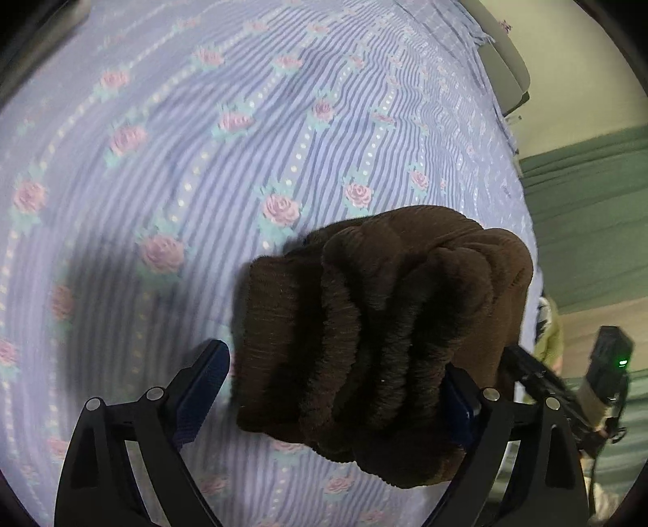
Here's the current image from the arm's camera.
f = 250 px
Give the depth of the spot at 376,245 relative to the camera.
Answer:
Roughly 8.9cm.
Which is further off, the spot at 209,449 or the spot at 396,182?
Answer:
I'd go with the spot at 396,182.
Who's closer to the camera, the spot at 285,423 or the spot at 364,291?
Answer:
the spot at 364,291
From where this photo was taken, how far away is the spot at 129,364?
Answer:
The depth is 8.9cm.
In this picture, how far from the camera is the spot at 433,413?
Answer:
It's about 7.7cm away.
